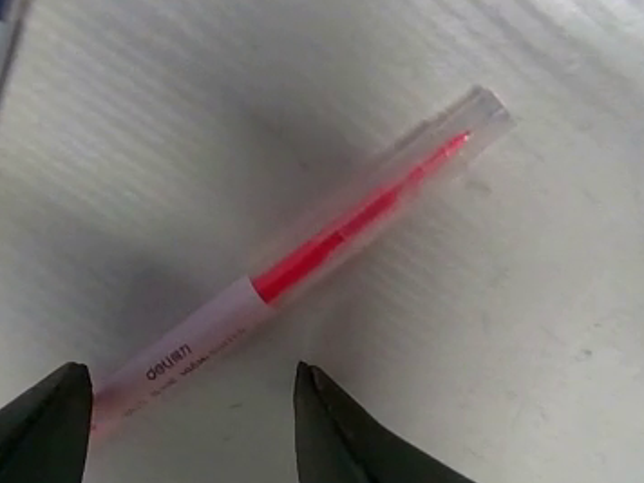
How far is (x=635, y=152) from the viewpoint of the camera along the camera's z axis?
130 millimetres

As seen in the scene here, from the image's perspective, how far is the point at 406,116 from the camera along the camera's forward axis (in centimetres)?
12.9

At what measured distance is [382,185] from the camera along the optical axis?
133mm

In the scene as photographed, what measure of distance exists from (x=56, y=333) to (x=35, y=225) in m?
0.025

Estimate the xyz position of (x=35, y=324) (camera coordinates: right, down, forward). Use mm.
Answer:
(-62, 18, 146)

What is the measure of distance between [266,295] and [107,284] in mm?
33

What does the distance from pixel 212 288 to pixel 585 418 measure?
81mm

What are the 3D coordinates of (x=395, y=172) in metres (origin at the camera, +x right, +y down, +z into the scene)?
(0.013, -0.012, 0.132)

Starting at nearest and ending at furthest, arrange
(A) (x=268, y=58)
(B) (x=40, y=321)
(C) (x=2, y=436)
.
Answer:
1. (C) (x=2, y=436)
2. (A) (x=268, y=58)
3. (B) (x=40, y=321)

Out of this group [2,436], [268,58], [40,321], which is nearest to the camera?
[2,436]

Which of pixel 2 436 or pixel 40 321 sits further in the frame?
pixel 40 321

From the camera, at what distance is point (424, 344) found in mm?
145

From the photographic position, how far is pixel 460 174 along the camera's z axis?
13.2 cm

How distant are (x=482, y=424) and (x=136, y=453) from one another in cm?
7.7

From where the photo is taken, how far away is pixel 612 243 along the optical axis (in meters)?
0.136

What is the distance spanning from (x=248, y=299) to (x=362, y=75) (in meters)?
0.048

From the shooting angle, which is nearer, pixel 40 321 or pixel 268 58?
pixel 268 58

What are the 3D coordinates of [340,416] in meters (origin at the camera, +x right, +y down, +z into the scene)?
(0.003, 0.028, 0.112)

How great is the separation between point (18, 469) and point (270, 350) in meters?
0.065

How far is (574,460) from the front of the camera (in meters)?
0.155

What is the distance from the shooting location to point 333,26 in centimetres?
12.3

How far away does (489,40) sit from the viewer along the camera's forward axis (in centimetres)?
12.4
